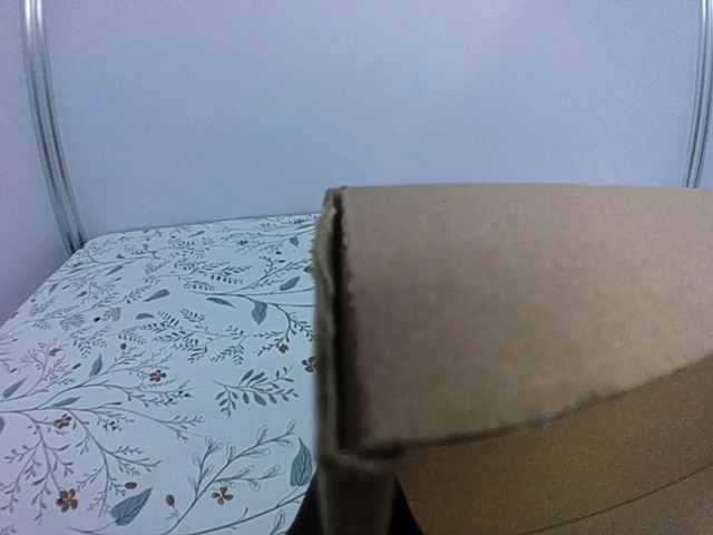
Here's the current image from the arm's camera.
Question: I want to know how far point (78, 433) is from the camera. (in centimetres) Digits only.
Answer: 21.1

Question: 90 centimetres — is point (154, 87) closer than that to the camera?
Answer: yes

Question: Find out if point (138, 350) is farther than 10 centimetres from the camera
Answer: yes

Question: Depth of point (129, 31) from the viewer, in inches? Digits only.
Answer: 16.6

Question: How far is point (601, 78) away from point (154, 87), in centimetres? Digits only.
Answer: 70.9

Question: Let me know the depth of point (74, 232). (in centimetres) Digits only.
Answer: 53.7

